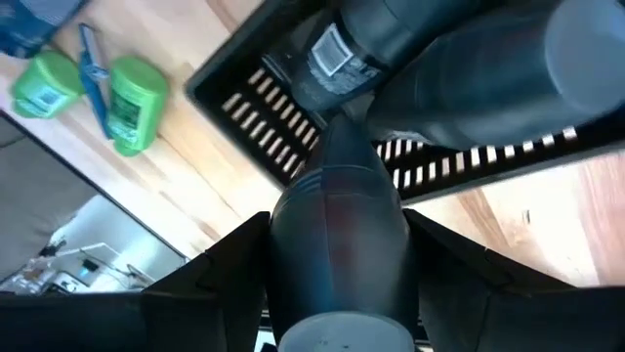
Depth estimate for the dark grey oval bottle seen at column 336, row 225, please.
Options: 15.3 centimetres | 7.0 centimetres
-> 7.0 centimetres
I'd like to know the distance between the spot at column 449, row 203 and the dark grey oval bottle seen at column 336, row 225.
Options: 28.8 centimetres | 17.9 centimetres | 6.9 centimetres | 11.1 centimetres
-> 17.9 centimetres
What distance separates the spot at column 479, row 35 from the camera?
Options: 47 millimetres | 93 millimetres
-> 93 millimetres
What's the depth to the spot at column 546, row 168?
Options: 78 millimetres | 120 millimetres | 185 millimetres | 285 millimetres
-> 120 millimetres
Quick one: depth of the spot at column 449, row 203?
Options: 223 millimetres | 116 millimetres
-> 223 millimetres
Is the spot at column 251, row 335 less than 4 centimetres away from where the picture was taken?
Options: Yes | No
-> No
